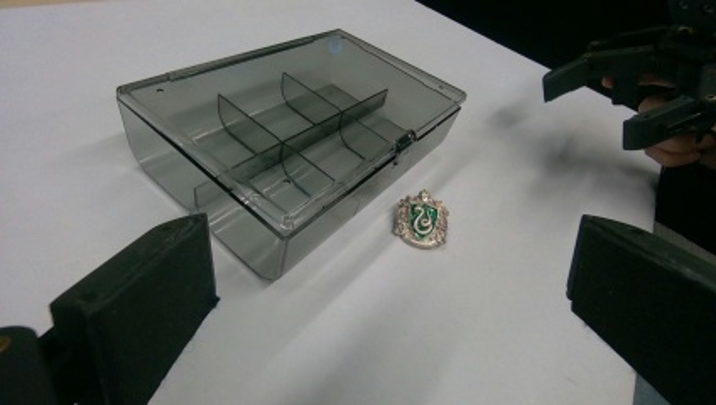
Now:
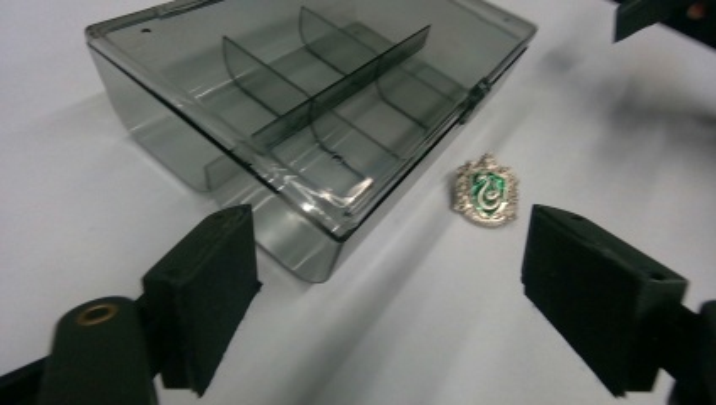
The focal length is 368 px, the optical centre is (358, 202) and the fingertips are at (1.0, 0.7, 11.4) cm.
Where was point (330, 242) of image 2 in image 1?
[279, 241]
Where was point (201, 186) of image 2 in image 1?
[191, 205]
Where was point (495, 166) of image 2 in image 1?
[430, 199]
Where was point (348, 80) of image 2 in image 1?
[314, 129]
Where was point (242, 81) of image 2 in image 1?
[231, 128]
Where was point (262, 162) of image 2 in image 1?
[241, 189]
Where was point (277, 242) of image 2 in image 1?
[248, 249]
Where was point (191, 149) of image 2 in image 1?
[187, 178]
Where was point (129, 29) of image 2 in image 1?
[147, 88]
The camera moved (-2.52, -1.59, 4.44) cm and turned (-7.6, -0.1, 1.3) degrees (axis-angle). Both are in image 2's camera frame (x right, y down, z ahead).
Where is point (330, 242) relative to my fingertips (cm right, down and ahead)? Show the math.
Same point in image 1: (279, 241)
Lens distortion: small
With the camera's turn undone = (279, 241) rotated by (7.6, 0.1, -1.3) degrees = (280, 194)
Disparity in x = 280 - 330 = -50 px
Pixels from centre = 280 - 358 = -78 px
Depth = (focal length · move right - pixels from centre · move ahead) / disparity = (368 · (-2.52) - (-78) · 4.44) / (-50) = (-927.36 - (-346.32)) / (-50) = -581.04 / (-50) = 11.6 cm
Right of the camera = (x - centre x) · depth / focal length = (330 - 358) · 11.6 / 368 = -0.9 cm
Down from the camera = (y - centre y) · depth / focal length = (242 - 202) · 11.6 / 368 = 1.3 cm
From the fingertips = (right, down, depth) - fingertips = (-0.9, 1.3, 11.6) - (1.0, 0.7, 11.4) = (-1.9, 0.6, 0.2) cm
Would closing now pinch that exact spot? yes
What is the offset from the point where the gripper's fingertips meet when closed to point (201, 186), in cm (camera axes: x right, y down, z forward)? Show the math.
Same point in image 1: (191, 205)
Lens distortion: small
With the camera's turn undone = (191, 205) rotated by (7.6, 0.1, -1.3) degrees = (190, 160)
Disparity in y = 160 - 186 = -26 px
Pixels from centre = 160 - 202 = -42 px
Depth = (focal length · move down - pixels from centre · move ahead) / disparity = (368 · (-1.59) - (-42) · 4.44) / (-26) = (-585.12 - (-186.48)) / (-26) = -398.64 / (-26) = 15.3 cm
Right of the camera = (x - centre x) · depth / focal length = (201 - 358) · 15.3 / 368 = -6.5 cm
Down from the camera = (y - centre y) · depth / focal length = (186 - 202) · 15.3 / 368 = -0.7 cm
From the fingertips = (right, down, depth) - fingertips = (-6.5, -0.7, 15.3) - (1.0, 0.7, 11.4) = (-7.5, -1.4, 3.9) cm
Would closing now pinch that exact spot? no
